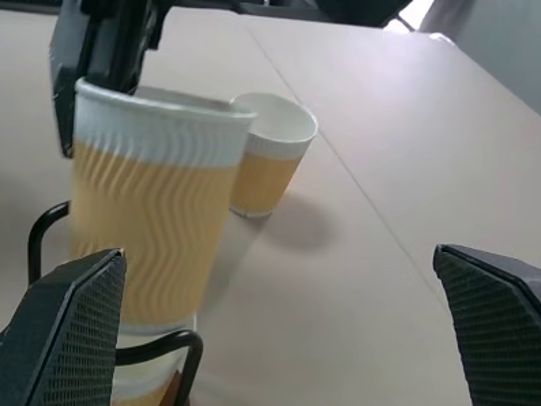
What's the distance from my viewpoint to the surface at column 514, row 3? roughly 1082 mm
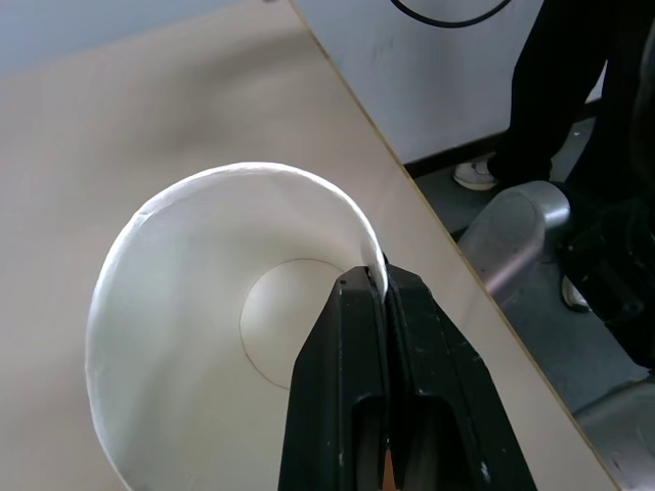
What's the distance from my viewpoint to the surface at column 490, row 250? roughly 442 mm
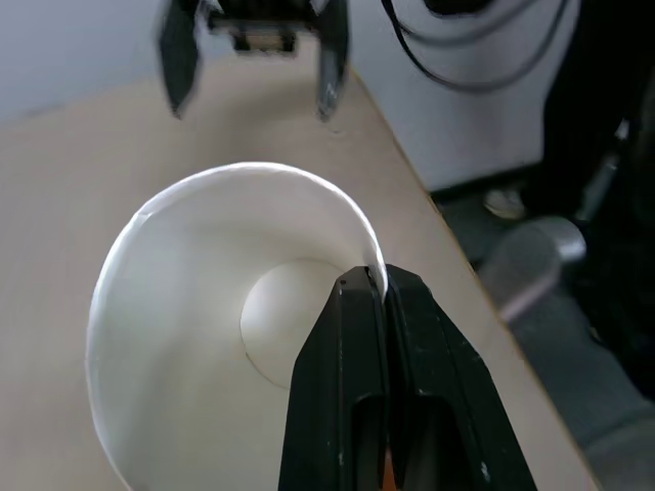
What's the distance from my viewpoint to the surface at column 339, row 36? roughly 196 mm
